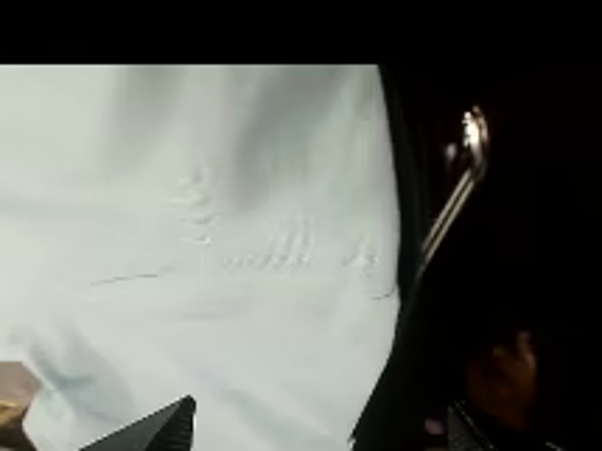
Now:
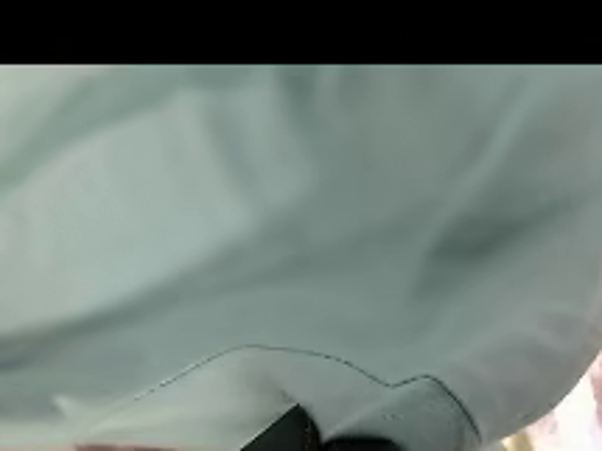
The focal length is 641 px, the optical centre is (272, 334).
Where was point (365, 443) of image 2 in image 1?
on the gripper
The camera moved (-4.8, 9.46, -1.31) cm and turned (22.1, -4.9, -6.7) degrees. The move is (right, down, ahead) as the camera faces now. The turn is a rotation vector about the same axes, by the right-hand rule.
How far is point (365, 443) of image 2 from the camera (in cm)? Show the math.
In image 1: it moves with the camera, so can't triangulate
Estimated depth ≈ 13.1 cm
